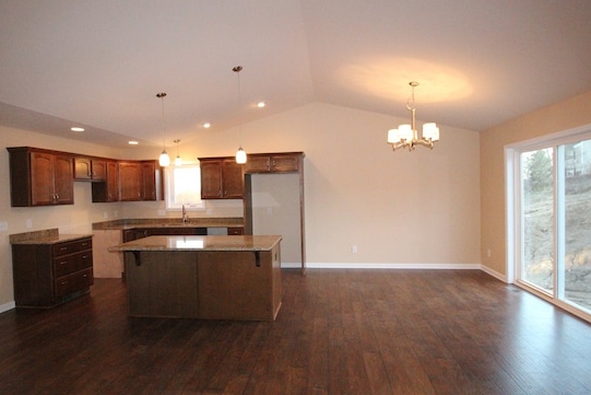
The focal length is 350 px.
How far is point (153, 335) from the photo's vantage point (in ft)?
11.6

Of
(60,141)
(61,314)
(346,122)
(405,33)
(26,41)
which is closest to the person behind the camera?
(26,41)

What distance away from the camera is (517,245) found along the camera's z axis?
5.50 meters

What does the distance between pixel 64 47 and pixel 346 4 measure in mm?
2303

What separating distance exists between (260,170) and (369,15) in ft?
11.5

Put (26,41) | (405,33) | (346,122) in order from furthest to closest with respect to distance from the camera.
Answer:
(346,122) → (405,33) → (26,41)

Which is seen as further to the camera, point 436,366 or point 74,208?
point 74,208

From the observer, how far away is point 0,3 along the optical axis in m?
2.15

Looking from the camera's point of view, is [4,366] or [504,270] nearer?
[4,366]

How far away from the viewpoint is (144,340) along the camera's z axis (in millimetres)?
3414

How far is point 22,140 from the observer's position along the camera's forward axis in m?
4.66

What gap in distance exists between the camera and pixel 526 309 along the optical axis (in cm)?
435

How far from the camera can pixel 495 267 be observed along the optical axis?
5939mm

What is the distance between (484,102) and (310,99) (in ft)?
9.04

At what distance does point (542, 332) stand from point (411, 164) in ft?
11.4

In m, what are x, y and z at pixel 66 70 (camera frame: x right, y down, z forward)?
(-2.07, -1.14, 3.12)

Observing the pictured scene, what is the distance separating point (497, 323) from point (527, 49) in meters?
2.71

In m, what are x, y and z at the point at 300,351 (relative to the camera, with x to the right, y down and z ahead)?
(0.05, 1.40, 3.20)

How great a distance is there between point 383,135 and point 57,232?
566cm

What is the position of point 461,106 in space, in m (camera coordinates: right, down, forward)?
(2.31, -1.26, 5.12)

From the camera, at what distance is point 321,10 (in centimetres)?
315

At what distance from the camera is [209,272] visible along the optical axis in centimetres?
398

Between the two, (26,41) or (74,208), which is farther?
(74,208)
